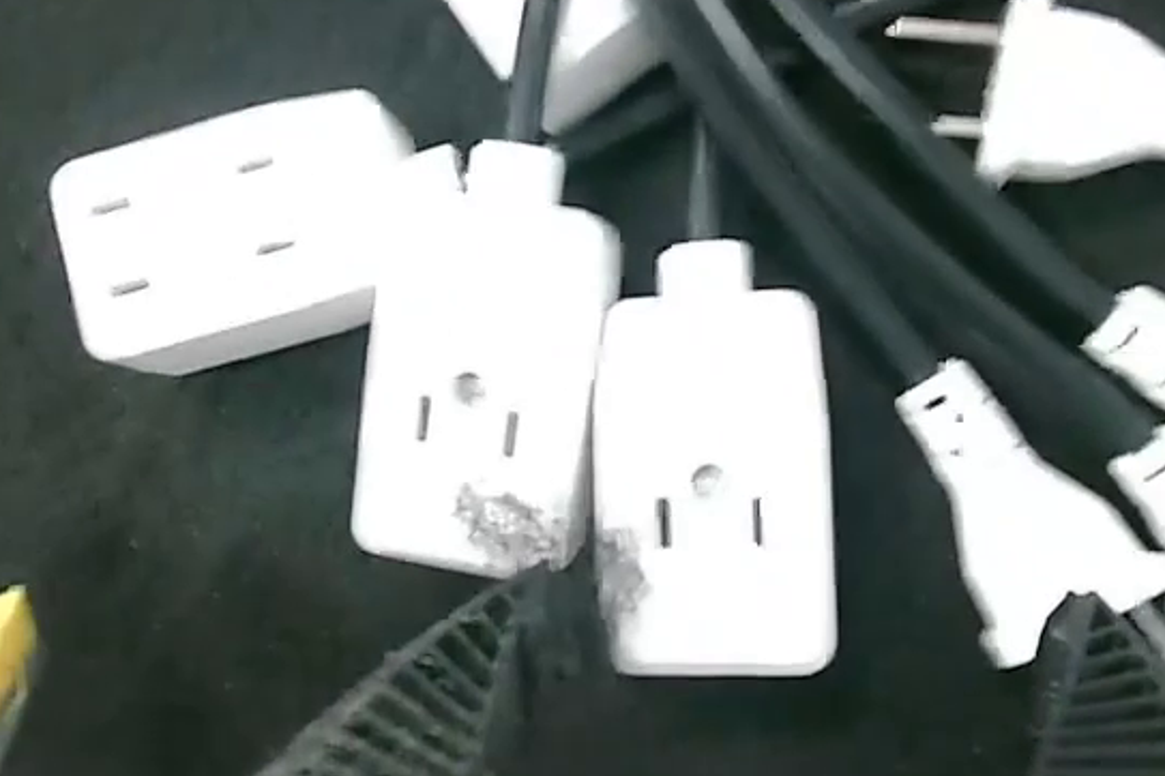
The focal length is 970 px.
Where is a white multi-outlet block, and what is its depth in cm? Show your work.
Location: (226, 226)
Endpoints: (70, 280), (397, 193)
Apparent span = √((397 - 70)² + (280 - 193)²) = 338 px
Real span ≈ 4.7 cm
Distance from the camera = focal length × real span / apparent span = 970 × 4.7 / 338 = 13.5 cm
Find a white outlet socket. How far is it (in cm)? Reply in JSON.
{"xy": [706, 483], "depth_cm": 12.3}
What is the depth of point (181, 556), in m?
0.156
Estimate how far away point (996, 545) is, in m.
0.126
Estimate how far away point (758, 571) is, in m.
0.122
